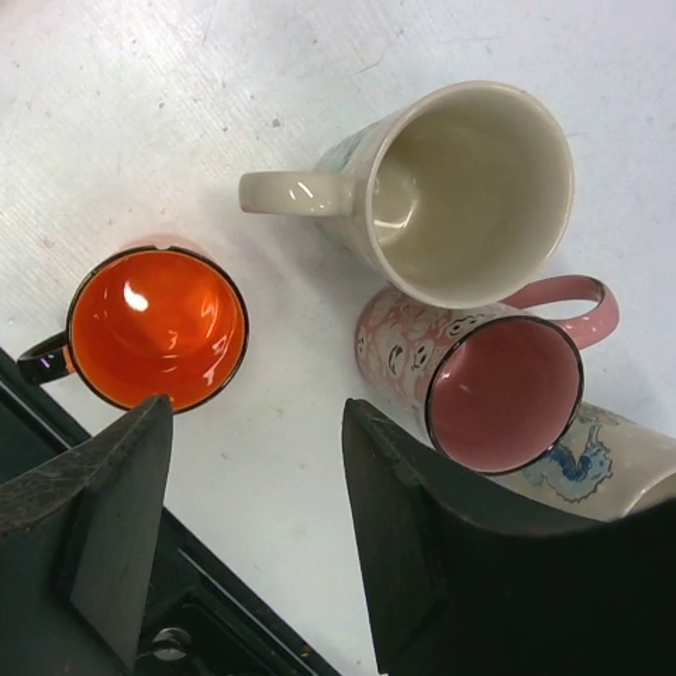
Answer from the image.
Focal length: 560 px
**Question:** To keep the cream mug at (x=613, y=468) from colliding with the handle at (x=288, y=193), which sideways direction in the image should it not be moved, right or left?
**Answer:** left

**Question:** If the arm was aimed at the handle but stopped at the cream mug, on which side of its target did it miss, right or left?
**Answer:** right

**Question:** If pixels are streamed from the bottom row upward, does the cream mug arrive before the handle?
**Answer:** yes

**Question:** Treating the image as a 2D array with row 0 at the bottom, is the handle in a lower-numbered row than the cream mug?
**Answer:** no

